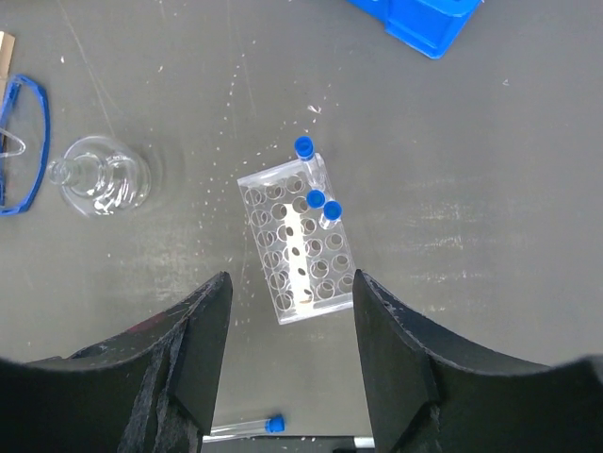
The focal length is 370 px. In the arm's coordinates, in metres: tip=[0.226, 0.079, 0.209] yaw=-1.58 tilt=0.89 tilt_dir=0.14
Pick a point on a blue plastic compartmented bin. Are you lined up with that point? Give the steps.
Blue plastic compartmented bin: at (428, 24)
Going straight down, the gripper lands at: (333, 253)
Offset right in the picture ≈ 0.076 m
Offset up in the picture ≈ 0.181 m
Picture right, in the arm's axes = (cos(yaw), sin(yaw)) = (cos(-1.58), sin(-1.58)) = (-0.009, -1.000)
Picture up, in the arm's axes = (-sin(yaw), cos(yaw)) = (1.000, -0.009)
Move = offset right × picture right + offset up × picture up = 0.076 × (-0.009, -1.000) + 0.181 × (1.000, -0.009) = (0.180, -0.078) m
New position = tip + move = (0.226, 0.079) + (0.180, -0.078) = (0.406, 0.001) m
Length of the move = √(0.180² + (-0.078)²) = 0.196 m
Lined up (within 0.02 m)? 0.196 ≥ 0.02, so no
